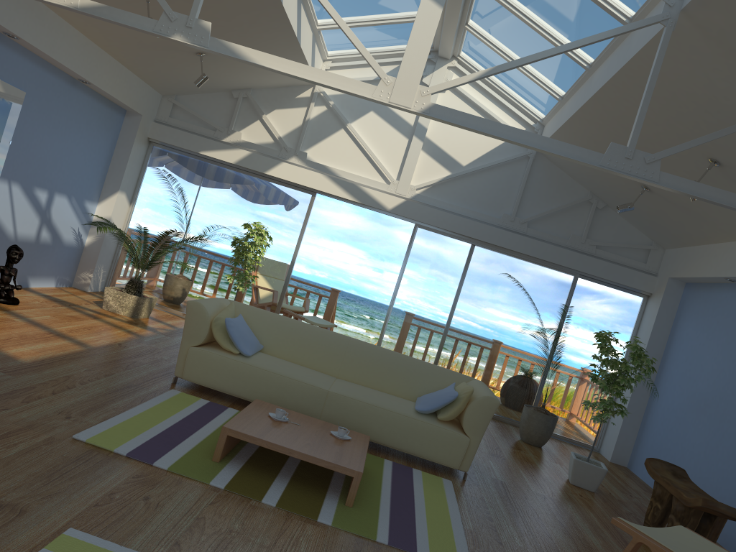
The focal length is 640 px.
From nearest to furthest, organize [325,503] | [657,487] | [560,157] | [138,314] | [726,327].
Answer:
[325,503], [560,157], [657,487], [726,327], [138,314]

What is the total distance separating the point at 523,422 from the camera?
268 inches

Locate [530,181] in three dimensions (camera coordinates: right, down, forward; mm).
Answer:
(1973, -1146, 7725)

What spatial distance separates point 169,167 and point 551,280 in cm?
491

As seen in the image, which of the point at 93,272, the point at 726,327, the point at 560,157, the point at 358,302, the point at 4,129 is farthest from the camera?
the point at 358,302

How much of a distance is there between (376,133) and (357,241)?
21.8 ft

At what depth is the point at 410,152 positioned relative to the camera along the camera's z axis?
7738 mm

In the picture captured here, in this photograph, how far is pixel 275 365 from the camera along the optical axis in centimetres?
480

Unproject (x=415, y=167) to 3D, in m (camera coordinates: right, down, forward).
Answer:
(0.58, -1.32, 7.80)

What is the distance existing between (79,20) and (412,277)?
439cm

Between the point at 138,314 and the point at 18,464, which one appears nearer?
the point at 18,464

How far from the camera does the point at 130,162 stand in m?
7.65

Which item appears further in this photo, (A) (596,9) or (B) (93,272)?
(B) (93,272)

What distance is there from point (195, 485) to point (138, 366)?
6.87 feet

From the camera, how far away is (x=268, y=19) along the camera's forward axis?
5890 mm

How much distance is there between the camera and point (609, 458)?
23.9 feet

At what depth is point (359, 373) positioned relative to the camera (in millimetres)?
5278

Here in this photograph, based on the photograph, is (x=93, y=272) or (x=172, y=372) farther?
(x=93, y=272)

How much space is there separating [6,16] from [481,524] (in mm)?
5054

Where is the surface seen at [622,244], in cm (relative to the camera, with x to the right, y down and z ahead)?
(303, -38, 760)

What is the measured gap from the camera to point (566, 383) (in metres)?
7.70

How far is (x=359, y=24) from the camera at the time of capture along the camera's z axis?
6810 mm

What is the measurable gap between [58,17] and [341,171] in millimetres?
3403
